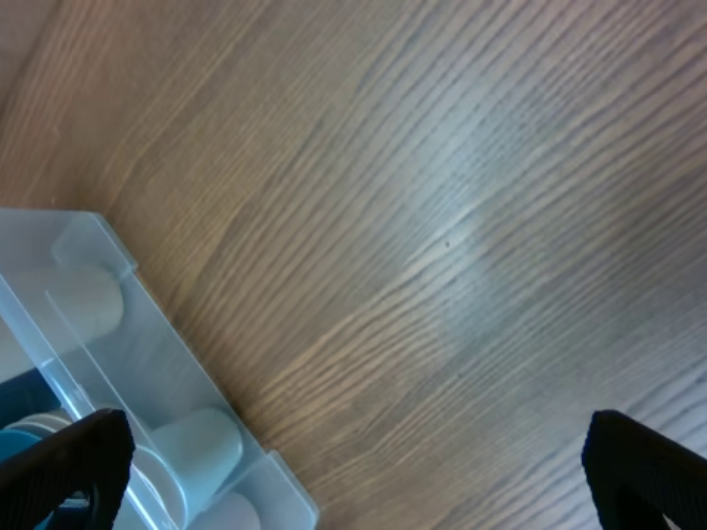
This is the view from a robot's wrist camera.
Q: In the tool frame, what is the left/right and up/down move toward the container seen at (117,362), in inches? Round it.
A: Left by 7 inches, then down by 6 inches.
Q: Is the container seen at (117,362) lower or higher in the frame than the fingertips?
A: Higher.
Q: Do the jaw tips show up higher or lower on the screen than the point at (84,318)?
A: Lower.
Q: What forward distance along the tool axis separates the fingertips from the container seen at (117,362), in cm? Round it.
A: Approx. 22 centimeters.
